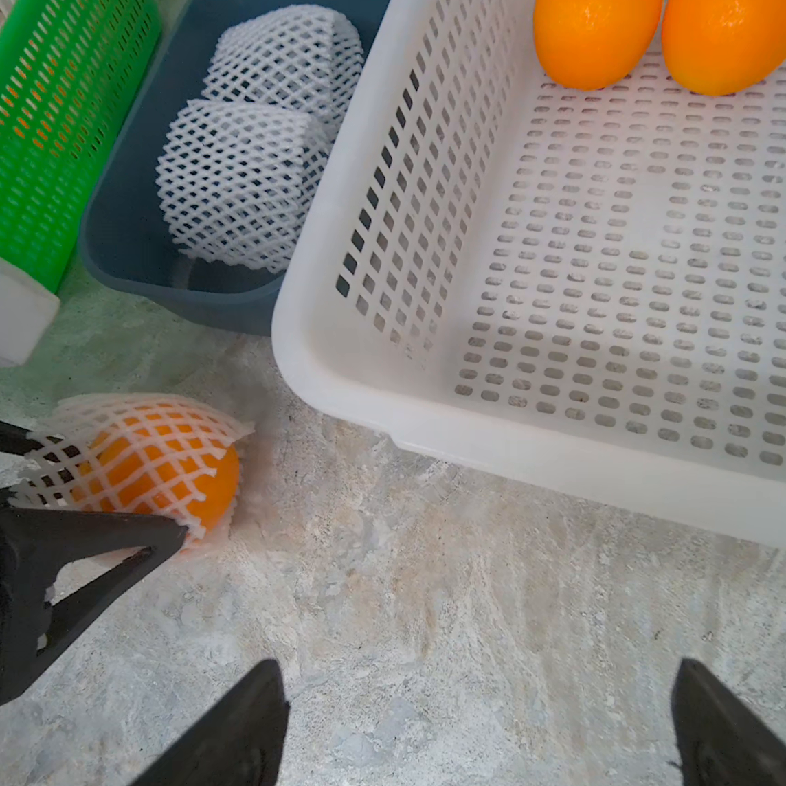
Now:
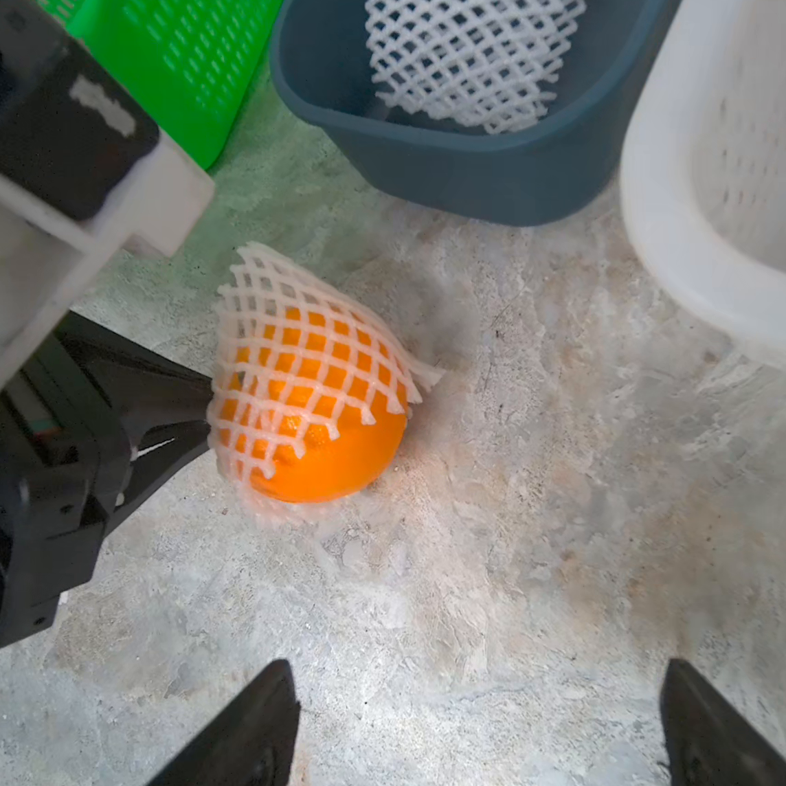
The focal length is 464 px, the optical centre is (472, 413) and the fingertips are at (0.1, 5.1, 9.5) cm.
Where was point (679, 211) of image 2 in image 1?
[298, 347]
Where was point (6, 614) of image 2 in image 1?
out of view
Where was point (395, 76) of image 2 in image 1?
[190, 239]
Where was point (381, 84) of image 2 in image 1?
[181, 244]
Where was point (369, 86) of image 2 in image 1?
[172, 246]
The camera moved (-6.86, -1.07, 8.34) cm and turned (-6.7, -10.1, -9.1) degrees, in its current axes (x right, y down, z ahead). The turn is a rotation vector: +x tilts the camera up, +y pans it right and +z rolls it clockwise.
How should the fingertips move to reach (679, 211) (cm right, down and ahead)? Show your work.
In image 1: (298, 347)
Lens distortion: small
Corrected for the turn = (298, 347) rotated by (6.7, 10.1, 9.1) degrees = (399, 275)
Parallax in x = 399 − 679 = -280 px
Pixels from centre = 399 − 472 = -73 px
Depth = (focal length × move right − pixels from centre × move ahead) / parallax = (464 × (-6.86) − (-73) × 8.34) / (-280) = (-3183.04 − (-608.82)) / (-280) = -2574.22 / (-280) = 9.2 cm
Right of the camera ≈ 4.1 cm
Down from the camera ≈ -3.7 cm
Offset = (right, down, depth) − fingertips = (4.1, -3.7, 9.2) − (0.1, 5.1, 9.5) = (4.0, -8.8, -0.3) cm
If I closed now, would that point be between the fingertips? no
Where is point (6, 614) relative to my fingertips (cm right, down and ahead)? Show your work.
In image 1: out of view, so can't triangulate
Estimated depth ≈ 13.6 cm
Right of the camera ≈ -13.7 cm
Down from the camera ≈ 5.5 cm
Offset = (right, down, depth) − fingertips = (-13.7, 5.5, 13.6) − (0.1, 5.1, 9.5) = (-13.8, 0.4, 4.1) cm
If I closed now, would that point be between the fingertips? no
